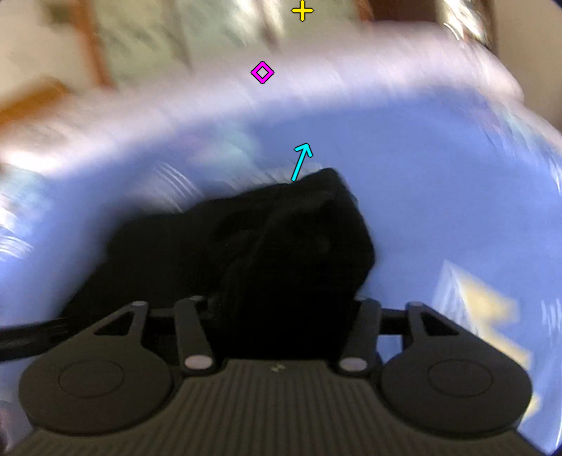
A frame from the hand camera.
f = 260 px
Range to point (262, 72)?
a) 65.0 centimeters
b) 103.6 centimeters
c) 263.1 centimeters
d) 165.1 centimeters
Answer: a) 65.0 centimeters
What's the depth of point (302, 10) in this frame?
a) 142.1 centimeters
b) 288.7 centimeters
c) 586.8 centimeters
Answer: a) 142.1 centimeters
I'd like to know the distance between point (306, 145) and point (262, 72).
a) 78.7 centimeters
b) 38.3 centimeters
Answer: b) 38.3 centimeters
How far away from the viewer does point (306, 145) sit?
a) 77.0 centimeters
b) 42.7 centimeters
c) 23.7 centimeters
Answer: b) 42.7 centimeters
